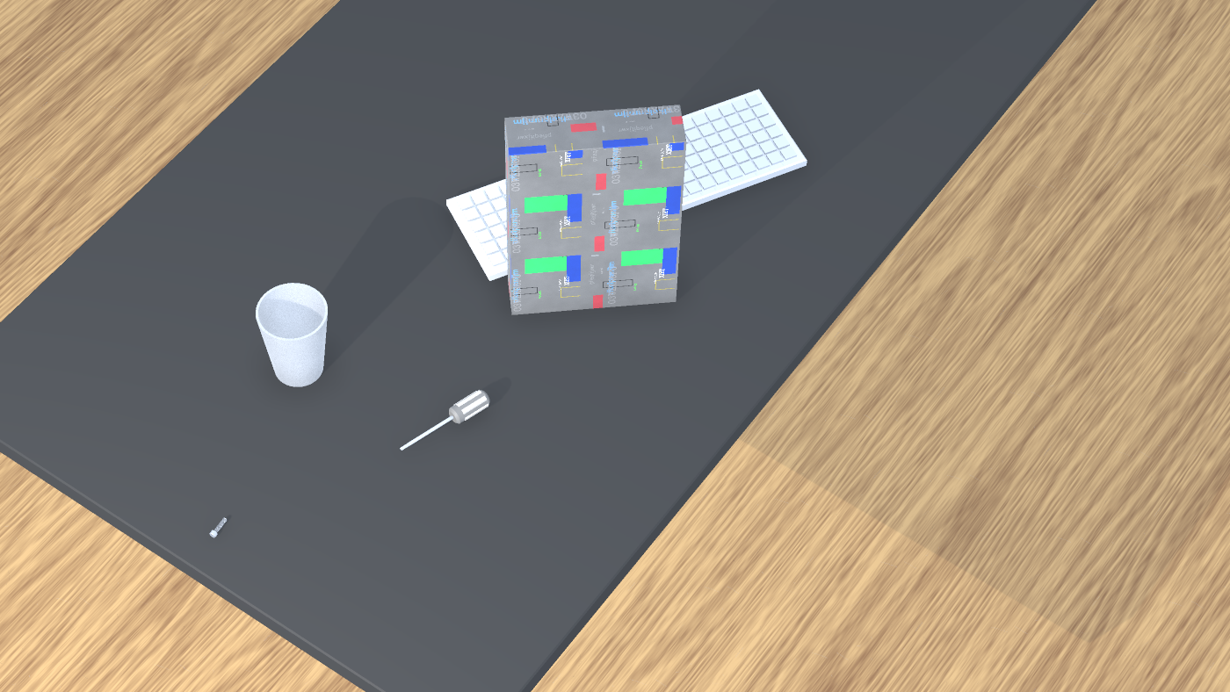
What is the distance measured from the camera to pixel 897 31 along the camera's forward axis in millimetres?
3454

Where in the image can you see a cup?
(294, 332)

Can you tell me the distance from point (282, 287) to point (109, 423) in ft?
0.842

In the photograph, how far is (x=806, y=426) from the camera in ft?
12.930

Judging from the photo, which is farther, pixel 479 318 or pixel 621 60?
pixel 621 60

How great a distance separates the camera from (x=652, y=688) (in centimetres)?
367.7

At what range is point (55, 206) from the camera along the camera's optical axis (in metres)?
4.155

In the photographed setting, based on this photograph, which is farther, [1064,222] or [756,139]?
[1064,222]

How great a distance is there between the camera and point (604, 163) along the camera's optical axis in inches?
116.55

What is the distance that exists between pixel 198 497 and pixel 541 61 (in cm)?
77.1

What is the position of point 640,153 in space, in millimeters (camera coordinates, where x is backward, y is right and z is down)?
(-2953, 29, -215)

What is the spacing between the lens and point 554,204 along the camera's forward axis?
3008 mm

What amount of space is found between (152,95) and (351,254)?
1194 mm

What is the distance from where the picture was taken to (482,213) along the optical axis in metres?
3.239

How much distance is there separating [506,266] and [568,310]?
9.5cm

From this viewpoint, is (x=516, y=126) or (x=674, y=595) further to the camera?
(x=674, y=595)

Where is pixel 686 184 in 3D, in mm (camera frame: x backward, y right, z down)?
(-3273, 88, -199)

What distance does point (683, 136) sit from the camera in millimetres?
2950
